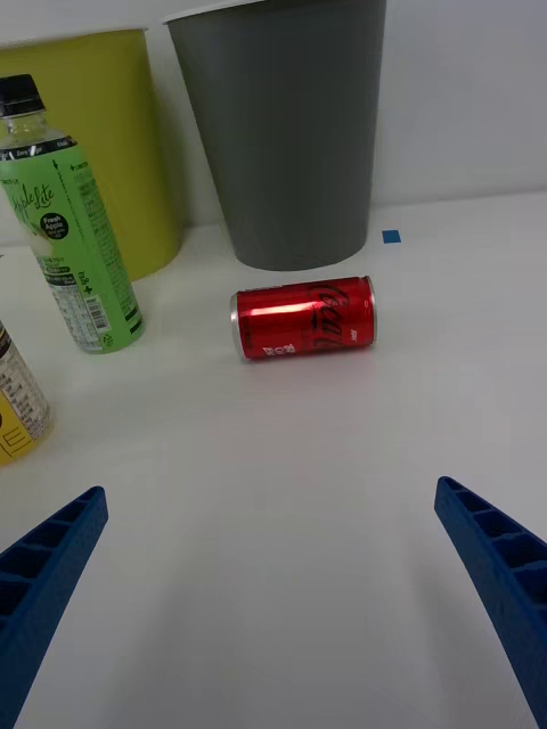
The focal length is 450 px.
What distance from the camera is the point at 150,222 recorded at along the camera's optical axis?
49.7 centimetres

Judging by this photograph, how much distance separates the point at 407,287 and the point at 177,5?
0.394 m

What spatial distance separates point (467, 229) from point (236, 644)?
0.479m

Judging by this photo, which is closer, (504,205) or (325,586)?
(325,586)

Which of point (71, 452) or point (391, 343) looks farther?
point (391, 343)

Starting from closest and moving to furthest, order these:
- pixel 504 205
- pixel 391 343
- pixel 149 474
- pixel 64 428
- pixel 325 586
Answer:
pixel 325 586 < pixel 149 474 < pixel 64 428 < pixel 391 343 < pixel 504 205

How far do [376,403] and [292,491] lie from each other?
8.8 cm

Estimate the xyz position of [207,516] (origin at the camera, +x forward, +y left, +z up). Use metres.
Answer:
(0.245, 0.035, -0.083)

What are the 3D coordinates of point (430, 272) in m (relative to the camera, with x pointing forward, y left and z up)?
(0.434, -0.154, 0.090)

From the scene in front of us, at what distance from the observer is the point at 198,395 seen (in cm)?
33.0

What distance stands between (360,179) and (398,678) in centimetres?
41.3

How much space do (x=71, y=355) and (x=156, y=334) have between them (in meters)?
0.077

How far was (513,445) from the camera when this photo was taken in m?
0.256

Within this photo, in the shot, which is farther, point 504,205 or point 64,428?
point 504,205

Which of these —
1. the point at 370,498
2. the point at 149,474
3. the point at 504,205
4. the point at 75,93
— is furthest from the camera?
the point at 504,205

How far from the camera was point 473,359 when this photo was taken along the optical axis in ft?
1.057

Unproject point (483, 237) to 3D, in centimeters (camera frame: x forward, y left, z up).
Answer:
(48.2, -23.0, 13.9)

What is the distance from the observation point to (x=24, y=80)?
27.9 centimetres

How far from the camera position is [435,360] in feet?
1.071

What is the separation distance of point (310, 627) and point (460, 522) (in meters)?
0.101

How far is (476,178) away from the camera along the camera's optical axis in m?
0.568

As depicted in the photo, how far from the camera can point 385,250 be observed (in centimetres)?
48.8

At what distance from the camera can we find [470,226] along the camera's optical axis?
0.511m
